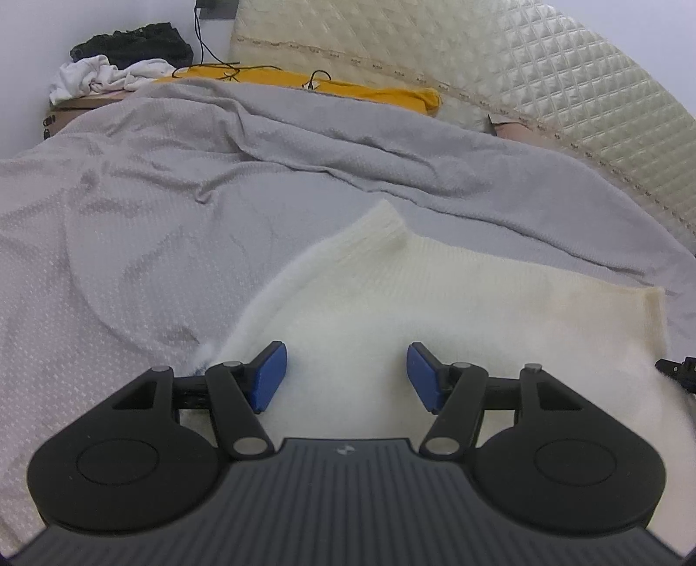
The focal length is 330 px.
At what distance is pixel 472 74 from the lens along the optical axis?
2.250 feet

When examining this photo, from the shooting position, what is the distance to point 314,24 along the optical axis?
676 millimetres

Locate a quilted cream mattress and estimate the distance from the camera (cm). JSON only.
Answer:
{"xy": [565, 87], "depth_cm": 63.0}

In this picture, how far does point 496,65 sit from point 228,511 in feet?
3.091

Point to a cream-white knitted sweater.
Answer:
[435, 296]

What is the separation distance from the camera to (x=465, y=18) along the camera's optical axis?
0.602 meters

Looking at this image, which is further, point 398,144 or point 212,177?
point 398,144

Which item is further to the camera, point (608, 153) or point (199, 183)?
point (608, 153)

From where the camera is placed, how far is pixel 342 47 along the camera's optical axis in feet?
2.313

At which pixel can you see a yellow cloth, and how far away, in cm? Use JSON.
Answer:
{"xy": [348, 87], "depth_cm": 67.7}

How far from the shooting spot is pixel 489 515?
3.9cm

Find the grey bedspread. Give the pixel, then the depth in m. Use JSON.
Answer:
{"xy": [174, 196], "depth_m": 0.288}

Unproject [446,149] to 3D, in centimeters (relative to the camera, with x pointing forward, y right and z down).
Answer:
(50.6, 16.9, -21.2)

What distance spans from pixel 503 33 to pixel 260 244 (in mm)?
839

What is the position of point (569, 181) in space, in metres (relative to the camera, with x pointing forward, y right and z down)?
(0.493, 0.420, -0.175)

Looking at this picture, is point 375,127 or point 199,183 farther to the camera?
point 375,127

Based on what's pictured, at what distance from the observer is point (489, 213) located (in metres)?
0.475

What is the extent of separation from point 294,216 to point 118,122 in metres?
0.353

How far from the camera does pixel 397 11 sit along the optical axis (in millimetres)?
627

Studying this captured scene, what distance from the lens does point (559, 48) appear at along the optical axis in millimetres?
575

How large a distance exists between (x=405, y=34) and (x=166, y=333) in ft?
2.799
